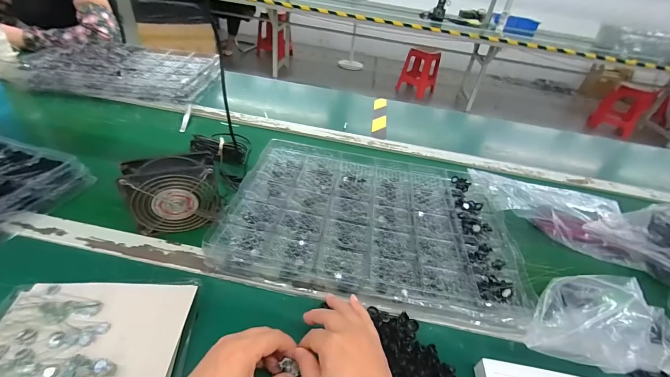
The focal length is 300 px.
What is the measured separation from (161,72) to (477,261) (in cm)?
94.8

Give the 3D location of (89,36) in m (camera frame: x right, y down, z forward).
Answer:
(-0.843, -0.522, 1.035)

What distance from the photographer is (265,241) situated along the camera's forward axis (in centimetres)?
42.4

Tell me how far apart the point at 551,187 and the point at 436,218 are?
384 millimetres

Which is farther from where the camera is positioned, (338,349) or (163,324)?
(163,324)

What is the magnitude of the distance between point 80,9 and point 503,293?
152.5 centimetres

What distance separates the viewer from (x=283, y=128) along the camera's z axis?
77.7 cm

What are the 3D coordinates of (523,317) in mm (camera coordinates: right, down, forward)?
(240, 164, 383)

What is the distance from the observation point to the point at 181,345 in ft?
1.113

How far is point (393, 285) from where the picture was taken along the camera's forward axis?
39.9cm

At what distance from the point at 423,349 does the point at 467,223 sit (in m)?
0.224

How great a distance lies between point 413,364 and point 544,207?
1.435 ft

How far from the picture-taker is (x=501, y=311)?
0.384 meters

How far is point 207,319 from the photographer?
1.204ft

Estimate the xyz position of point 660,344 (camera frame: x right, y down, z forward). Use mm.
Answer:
(408, 195, 378)

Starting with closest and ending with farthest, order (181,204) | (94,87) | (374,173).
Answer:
(181,204) < (374,173) < (94,87)

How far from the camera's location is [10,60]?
2.645ft

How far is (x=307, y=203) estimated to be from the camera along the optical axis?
510mm

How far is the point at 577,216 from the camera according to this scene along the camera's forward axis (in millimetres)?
607

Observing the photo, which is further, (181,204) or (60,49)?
(60,49)

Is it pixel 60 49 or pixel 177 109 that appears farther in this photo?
pixel 60 49

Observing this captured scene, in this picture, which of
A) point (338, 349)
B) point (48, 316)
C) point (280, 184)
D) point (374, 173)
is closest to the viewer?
point (338, 349)

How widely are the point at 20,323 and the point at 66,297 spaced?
4.1 centimetres
